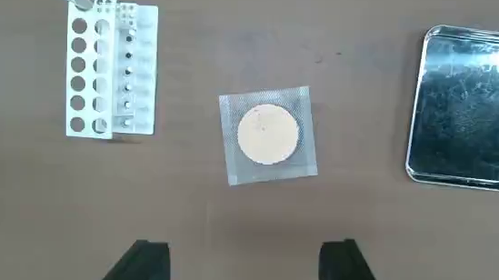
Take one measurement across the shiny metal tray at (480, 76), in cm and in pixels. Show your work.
True size ~ 26.4 cm
Opposite edges: (464, 186), (487, 31)
Apparent size = sqrt((487 - 464)**2 + (186 - 31)**2) = 157 px
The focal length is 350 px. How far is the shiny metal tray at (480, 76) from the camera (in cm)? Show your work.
Distance from the camera = focal length * true size / apparent size = 350 * 26.4 / 157 = 58.9 cm
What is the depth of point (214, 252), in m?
0.631
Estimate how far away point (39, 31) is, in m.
0.604
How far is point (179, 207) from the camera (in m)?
0.625
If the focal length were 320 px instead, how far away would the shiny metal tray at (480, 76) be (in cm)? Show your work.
Distance from the camera = focal length * true size / apparent size = 320 * 26.4 / 157 = 53.8 cm
